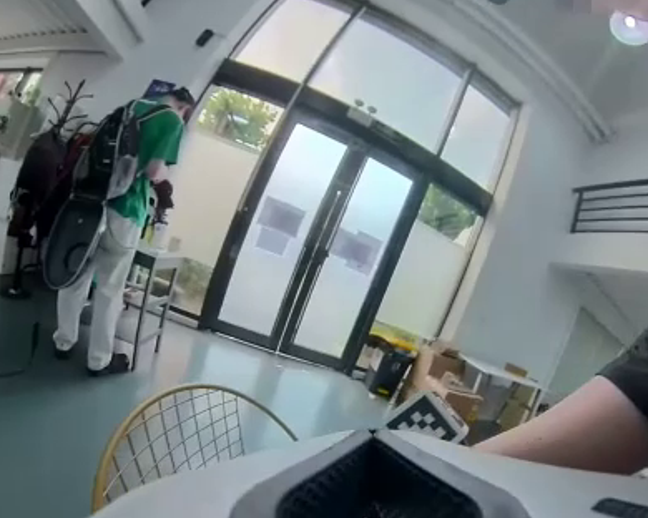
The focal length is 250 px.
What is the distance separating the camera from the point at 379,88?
2.638 meters

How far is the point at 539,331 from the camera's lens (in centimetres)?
253.5

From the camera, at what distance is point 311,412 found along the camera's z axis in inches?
62.57

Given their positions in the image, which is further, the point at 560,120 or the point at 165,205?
the point at 560,120

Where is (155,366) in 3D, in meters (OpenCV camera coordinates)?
(-1.175, 0.670, 1.489)

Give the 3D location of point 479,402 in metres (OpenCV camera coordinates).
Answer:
(1.321, 1.214, 1.656)

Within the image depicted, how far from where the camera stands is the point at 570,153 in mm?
2584

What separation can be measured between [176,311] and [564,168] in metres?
5.131

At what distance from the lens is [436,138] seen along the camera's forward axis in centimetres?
269.3

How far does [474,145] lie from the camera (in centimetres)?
276.1

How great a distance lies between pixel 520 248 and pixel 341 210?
2.196 meters

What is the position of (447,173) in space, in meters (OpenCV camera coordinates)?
(1.366, -1.026, 2.641)

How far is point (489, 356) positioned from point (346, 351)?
1777 millimetres

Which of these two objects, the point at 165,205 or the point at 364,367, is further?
the point at 364,367

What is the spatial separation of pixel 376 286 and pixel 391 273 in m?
0.215

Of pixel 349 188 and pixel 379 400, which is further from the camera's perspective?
pixel 349 188

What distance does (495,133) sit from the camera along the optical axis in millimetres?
2810

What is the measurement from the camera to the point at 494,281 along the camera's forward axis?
2471 millimetres

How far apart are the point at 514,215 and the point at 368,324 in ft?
7.193

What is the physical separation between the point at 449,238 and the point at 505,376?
1643 mm

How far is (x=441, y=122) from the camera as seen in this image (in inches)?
106.56
